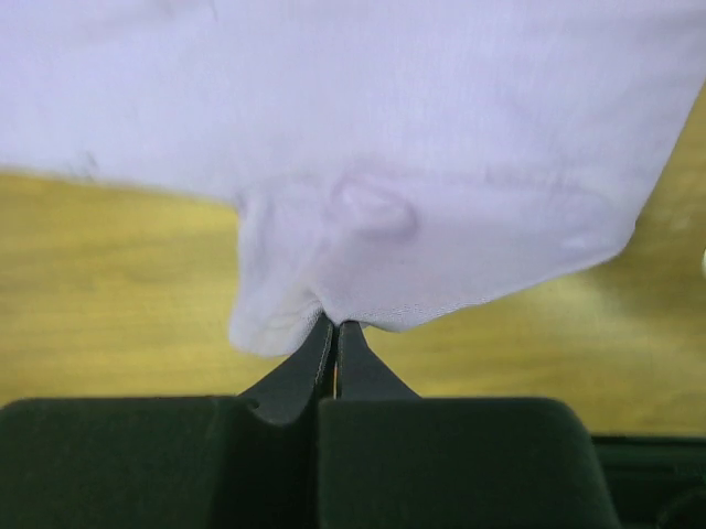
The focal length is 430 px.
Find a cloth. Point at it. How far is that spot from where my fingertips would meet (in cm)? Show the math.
Where the fingertips would meet: at (338, 324), depth ≈ 14.9 cm
Cloth: at (423, 159), depth ≈ 24.3 cm
Forward = object depth - fingertip depth = 24.3 - 14.9 = 9.4 cm
Right of the fingertips ≈ 4.4 cm
Down from the fingertips ≈ -8.0 cm
Straight-line distance = sqrt(forward^2 + right^2 + down^2) = sqrt(9.4^2 + 4.4^2 + (-8.0)^2) = 13.1 cm
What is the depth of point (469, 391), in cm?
26.7
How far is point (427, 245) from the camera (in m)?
0.253
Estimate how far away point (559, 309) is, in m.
0.249
